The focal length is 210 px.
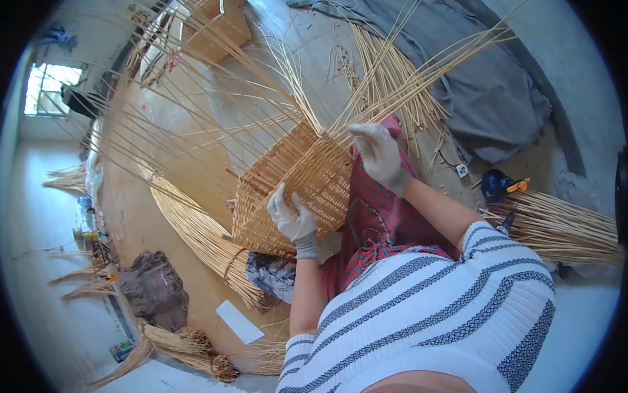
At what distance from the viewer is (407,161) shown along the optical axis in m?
0.49

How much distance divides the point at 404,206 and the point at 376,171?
13.7cm

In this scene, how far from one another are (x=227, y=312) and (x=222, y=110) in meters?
1.36

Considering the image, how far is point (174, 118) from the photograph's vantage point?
4.191 feet

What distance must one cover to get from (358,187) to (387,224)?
12.6 centimetres

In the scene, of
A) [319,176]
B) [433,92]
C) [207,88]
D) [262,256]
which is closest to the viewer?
[319,176]

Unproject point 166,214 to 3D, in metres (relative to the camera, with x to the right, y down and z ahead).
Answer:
(-0.997, 0.116, 1.149)

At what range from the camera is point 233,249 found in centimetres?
98.3

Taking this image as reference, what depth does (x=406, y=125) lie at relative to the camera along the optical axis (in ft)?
2.68

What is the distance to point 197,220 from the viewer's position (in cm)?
108.2

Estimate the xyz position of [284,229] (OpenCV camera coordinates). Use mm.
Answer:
(-68, 77, 478)

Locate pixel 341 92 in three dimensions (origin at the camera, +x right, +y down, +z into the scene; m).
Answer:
(0.130, -0.498, 0.903)

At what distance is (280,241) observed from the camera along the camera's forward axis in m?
0.66

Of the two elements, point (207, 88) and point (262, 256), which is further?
point (207, 88)

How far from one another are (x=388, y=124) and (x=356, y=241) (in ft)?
1.36

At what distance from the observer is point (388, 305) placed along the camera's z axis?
0.23 m

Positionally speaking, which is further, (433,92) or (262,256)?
(433,92)

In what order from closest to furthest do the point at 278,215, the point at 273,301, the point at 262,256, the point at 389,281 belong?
1. the point at 389,281
2. the point at 278,215
3. the point at 262,256
4. the point at 273,301

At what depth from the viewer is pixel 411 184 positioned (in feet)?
1.28

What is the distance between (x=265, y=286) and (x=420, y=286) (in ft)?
1.65

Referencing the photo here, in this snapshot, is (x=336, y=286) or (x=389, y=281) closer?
(x=389, y=281)

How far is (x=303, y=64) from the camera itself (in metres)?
0.95

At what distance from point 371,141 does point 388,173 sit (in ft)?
0.24
